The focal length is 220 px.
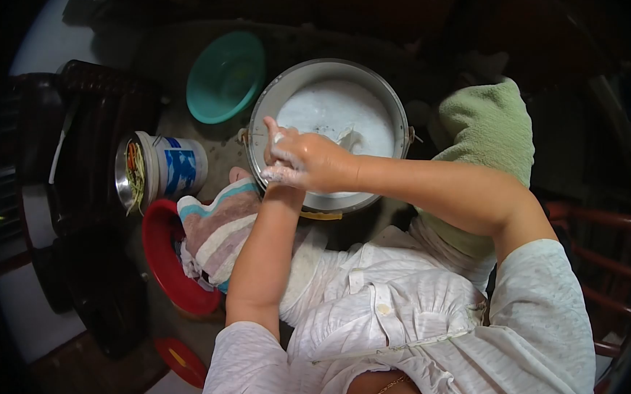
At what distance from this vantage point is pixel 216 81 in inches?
29.79

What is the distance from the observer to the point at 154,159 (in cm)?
57.8

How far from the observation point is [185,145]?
80.0 centimetres

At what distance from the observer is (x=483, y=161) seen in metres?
0.222

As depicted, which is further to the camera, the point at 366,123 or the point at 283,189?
the point at 366,123

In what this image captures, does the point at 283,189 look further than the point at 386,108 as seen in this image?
No

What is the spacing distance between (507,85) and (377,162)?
0.706 ft

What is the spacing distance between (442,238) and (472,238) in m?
0.051

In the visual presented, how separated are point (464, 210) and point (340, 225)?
0.503 meters

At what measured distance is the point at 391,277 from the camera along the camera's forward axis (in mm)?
297

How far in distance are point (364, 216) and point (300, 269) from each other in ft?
1.135

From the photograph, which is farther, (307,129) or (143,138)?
(143,138)

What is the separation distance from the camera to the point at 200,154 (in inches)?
32.95

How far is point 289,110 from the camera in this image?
52.5 cm

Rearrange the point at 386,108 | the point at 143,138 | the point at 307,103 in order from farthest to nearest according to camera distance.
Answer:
the point at 143,138
the point at 307,103
the point at 386,108

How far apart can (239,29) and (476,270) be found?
1109 millimetres

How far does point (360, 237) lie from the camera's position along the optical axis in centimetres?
73.7

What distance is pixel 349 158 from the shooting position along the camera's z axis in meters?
0.262

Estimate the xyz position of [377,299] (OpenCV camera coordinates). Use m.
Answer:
(0.076, 0.127, 0.249)

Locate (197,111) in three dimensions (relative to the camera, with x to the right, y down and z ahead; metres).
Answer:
(-0.466, -0.336, 0.741)

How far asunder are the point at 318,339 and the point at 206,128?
923 mm

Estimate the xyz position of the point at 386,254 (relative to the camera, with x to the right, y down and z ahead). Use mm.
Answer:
(120, 98, 357)

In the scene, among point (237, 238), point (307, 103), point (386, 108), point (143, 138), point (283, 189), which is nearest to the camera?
point (283, 189)
